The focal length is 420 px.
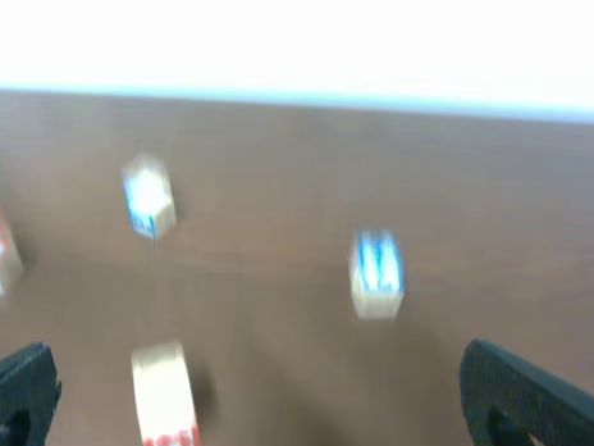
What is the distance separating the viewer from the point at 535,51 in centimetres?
56.7

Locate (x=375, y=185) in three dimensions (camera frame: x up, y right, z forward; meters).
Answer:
(0.041, 0.084, 0.462)

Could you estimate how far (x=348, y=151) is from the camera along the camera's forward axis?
512mm

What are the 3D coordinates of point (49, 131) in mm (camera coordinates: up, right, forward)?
(118, -319, 501)

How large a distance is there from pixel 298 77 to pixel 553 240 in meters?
0.37

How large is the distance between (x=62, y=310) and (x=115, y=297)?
0.132 feet

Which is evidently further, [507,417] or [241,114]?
[241,114]

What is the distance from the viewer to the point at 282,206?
1.373ft

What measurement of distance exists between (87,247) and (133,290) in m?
0.07

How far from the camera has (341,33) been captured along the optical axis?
1.813ft

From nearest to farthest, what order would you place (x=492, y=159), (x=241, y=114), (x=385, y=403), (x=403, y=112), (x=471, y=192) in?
(x=385, y=403), (x=471, y=192), (x=492, y=159), (x=241, y=114), (x=403, y=112)

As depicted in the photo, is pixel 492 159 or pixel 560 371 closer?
pixel 560 371

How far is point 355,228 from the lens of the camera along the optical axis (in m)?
0.40

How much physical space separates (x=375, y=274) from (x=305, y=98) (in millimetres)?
368

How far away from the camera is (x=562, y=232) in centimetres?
42.3

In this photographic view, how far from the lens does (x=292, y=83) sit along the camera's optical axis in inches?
23.36

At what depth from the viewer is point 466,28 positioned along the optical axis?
0.55 meters

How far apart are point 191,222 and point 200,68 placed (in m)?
0.29

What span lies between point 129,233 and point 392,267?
231 mm

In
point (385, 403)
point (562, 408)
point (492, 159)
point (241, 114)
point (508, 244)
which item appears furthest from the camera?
point (241, 114)

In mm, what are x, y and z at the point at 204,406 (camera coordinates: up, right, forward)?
(-115, -58, 255)

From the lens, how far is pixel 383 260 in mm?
332

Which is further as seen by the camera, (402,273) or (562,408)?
(402,273)
